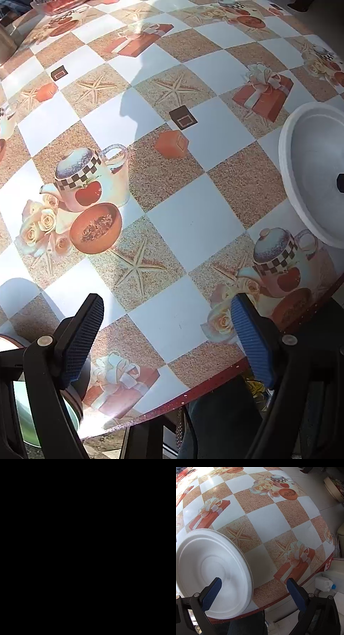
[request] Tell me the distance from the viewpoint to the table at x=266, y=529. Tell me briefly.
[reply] In camera coordinates, the table at x=266, y=529 has a depth of 14.0 cm.
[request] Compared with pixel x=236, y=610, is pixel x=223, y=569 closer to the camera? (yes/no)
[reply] No
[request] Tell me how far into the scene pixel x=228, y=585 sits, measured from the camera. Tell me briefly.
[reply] In camera coordinates, pixel x=228, y=585 has a depth of 12.2 cm.
